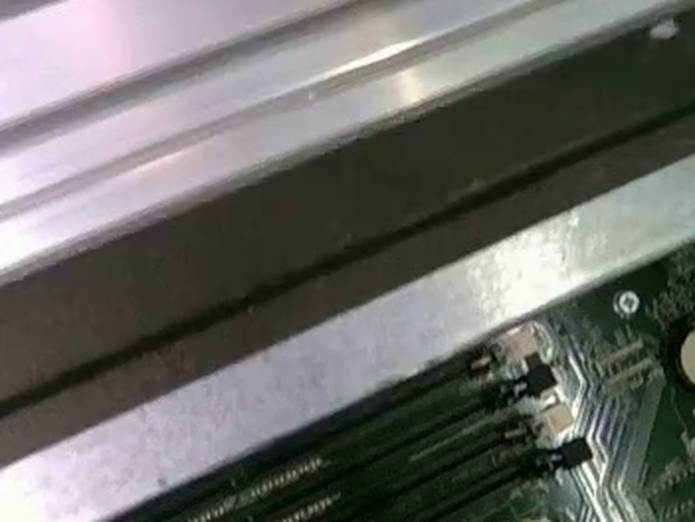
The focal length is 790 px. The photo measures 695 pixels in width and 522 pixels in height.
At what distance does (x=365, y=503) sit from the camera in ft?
0.662

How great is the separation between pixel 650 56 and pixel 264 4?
204mm

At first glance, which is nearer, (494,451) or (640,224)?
(640,224)

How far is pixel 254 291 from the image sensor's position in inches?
2.35

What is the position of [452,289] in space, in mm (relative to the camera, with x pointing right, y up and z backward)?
(8, -2, -62)

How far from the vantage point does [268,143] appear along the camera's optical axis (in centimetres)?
24.0

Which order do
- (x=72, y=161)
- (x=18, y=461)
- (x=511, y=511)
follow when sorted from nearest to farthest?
(x=18, y=461) → (x=511, y=511) → (x=72, y=161)

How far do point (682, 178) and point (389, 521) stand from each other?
0.155 m

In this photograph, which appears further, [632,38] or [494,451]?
[494,451]

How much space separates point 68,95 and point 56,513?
0.205 metres

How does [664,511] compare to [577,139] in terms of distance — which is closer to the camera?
[577,139]

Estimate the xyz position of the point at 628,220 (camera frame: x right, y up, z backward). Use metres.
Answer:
(0.024, 0.003, -0.065)

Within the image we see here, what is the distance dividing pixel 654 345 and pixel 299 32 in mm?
144

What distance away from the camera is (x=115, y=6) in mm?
249

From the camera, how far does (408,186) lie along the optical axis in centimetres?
6.2

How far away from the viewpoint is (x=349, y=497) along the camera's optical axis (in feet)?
0.660

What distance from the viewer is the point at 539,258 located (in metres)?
0.063

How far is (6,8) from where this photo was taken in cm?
24.5

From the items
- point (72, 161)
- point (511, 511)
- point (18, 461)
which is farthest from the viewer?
point (72, 161)

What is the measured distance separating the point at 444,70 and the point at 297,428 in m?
0.208

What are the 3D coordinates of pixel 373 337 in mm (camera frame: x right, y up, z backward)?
(2, -6, -61)

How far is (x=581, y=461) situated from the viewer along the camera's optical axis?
192 millimetres

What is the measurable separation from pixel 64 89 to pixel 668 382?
19.6 cm
